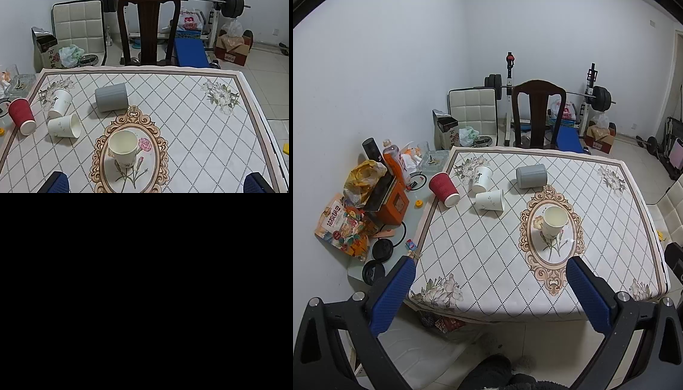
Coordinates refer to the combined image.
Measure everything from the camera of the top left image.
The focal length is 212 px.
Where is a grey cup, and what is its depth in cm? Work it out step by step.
Pixel: (112, 97)
Edge pixels: (95, 100), (127, 95)
Span in pixels = sqrt((127 - 95)^2 + (100 - 95)^2) = 32 px
True span ≈ 10.0 cm
Distance = focal length * true span / span in pixels = 212 * 10.0 / 32 = 66.2 cm
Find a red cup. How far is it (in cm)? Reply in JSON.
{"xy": [21, 111], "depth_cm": 59.7}
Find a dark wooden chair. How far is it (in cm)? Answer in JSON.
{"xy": [149, 23], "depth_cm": 134.5}
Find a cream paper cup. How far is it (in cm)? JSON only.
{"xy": [124, 147], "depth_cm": 51.0}
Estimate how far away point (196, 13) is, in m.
2.158
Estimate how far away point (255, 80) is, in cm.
210.4
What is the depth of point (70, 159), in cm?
57.0
